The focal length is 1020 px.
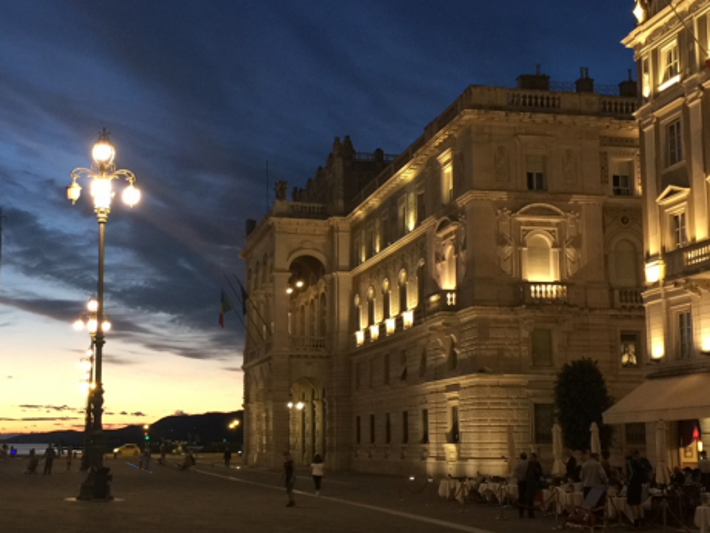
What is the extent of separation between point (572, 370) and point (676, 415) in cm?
1177

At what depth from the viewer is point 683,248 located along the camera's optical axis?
3321 cm

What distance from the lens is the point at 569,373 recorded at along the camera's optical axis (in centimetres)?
4138

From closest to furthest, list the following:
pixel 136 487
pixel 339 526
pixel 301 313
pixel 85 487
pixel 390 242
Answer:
pixel 339 526 < pixel 85 487 < pixel 136 487 < pixel 390 242 < pixel 301 313

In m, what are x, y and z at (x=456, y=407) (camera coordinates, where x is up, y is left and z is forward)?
(-6.60, -4.74, 48.16)

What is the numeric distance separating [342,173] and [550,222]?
26.2 m

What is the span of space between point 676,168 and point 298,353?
3648cm

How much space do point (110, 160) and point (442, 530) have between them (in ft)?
42.8

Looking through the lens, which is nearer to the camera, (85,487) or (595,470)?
(595,470)

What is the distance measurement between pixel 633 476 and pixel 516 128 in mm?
26475

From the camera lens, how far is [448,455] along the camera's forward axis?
47530 mm

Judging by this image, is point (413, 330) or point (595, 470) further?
point (413, 330)

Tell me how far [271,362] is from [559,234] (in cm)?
2623

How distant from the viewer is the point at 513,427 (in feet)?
151

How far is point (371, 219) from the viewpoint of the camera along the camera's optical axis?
6398 cm

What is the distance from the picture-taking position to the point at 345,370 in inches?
2607

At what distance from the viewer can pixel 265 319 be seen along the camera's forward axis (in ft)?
243

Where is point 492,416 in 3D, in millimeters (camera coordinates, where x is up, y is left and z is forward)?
(-6694, -6077, 45910)

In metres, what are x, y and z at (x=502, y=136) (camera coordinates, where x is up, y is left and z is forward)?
(5.93, -6.72, 47.84)

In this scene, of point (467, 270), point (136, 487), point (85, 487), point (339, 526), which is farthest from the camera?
point (467, 270)

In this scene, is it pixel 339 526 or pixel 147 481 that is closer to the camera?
pixel 339 526

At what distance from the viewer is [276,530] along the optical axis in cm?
2105

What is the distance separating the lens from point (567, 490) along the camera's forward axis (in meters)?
24.9
